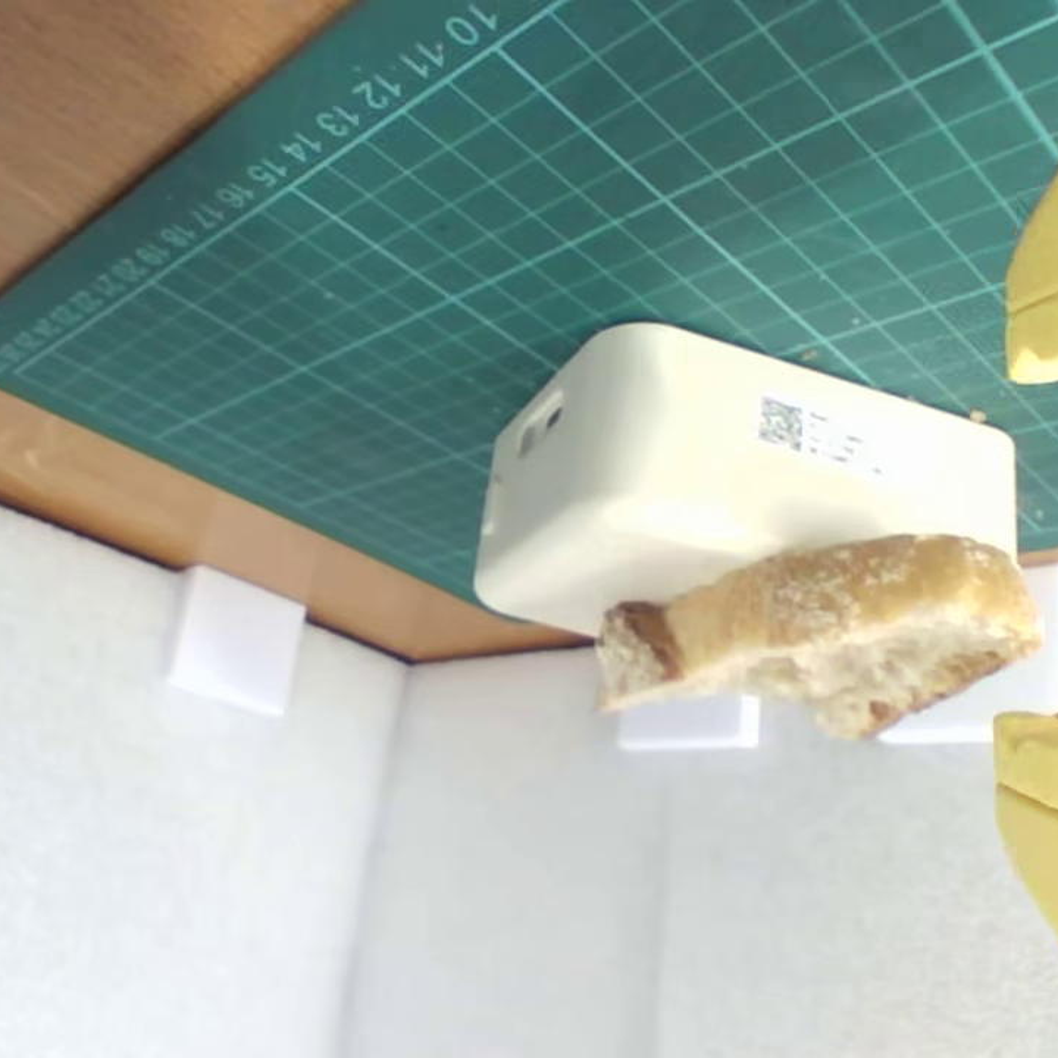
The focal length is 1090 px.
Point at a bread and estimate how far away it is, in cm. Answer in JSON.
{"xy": [820, 634], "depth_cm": 27.6}
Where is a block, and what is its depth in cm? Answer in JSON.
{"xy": [688, 485], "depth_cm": 29.8}
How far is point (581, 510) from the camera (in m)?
0.31
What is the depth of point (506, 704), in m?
0.65
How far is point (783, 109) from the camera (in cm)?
23.3
